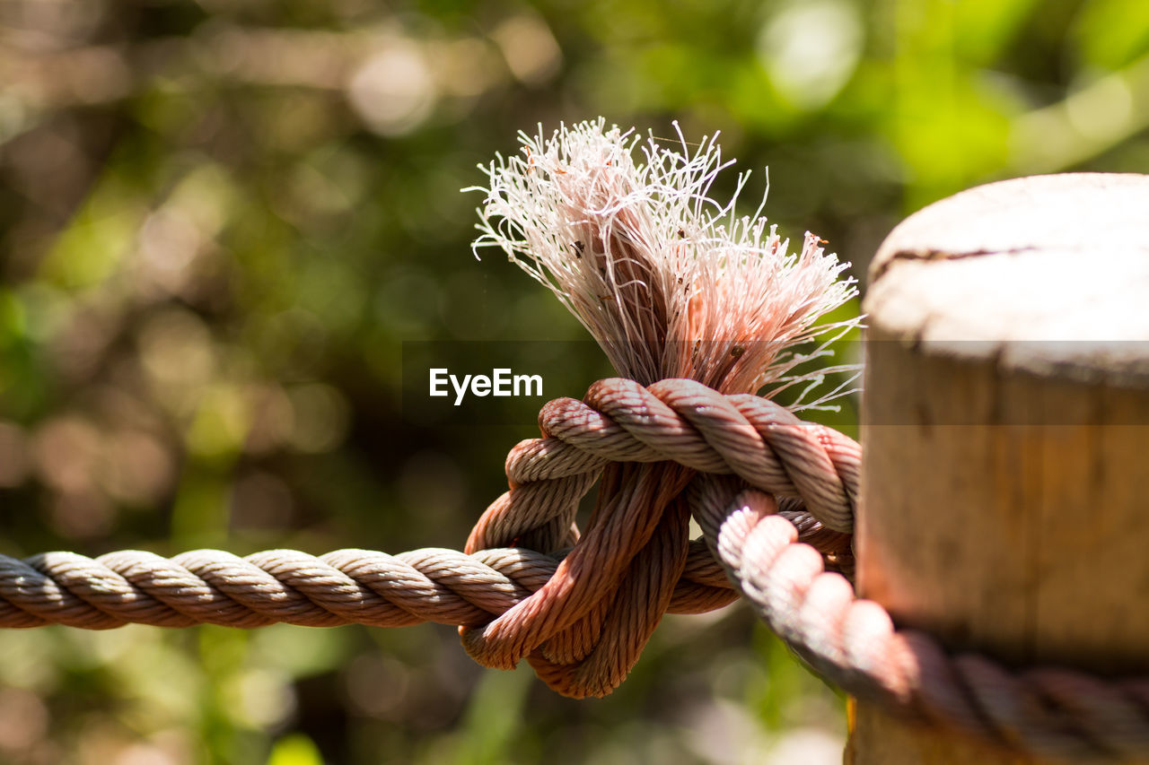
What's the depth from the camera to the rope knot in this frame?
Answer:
288 mm
